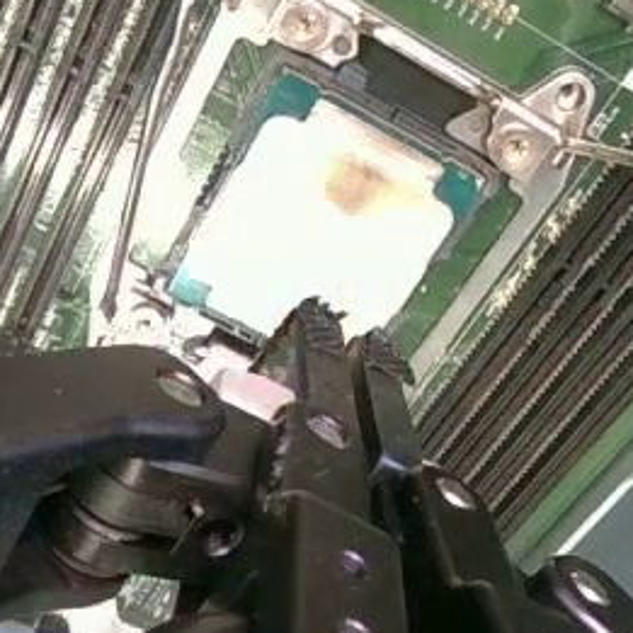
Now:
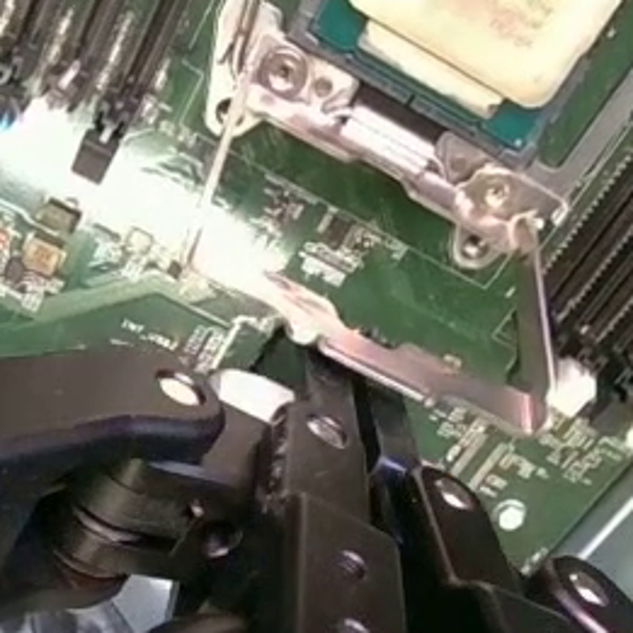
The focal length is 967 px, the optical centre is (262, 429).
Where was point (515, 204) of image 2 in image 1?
hidden
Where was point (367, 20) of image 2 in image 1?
[211, 288]
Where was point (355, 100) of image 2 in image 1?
[210, 340]
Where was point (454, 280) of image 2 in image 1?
hidden
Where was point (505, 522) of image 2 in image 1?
out of view
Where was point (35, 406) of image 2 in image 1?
on the gripper
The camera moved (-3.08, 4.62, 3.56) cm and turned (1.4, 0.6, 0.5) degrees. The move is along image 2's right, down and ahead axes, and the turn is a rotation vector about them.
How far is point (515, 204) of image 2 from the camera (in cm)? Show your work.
Same point in image 1: hidden, so can't triangulate
Estimated depth ≈ 18.7 cm
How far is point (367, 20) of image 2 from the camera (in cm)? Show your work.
Same point in image 1: (211, 288)
Lens distortion: small
Without the rotation = (211, 288) rotated by (-1.4, -0.6, -0.5) degrees = (200, 312)
Shift in y = 312 − 20 = 292 px
Pixels from centre = 312 − 429 = -117 px
Depth = (focal length × move down − pixels from centre × move ahead) / shift = (967 × 4.62 − (-117) × 3.56) / 292 = (4467.54 − (-416.52)) / 292 = 4884.06 / 292 = 16.7 cm
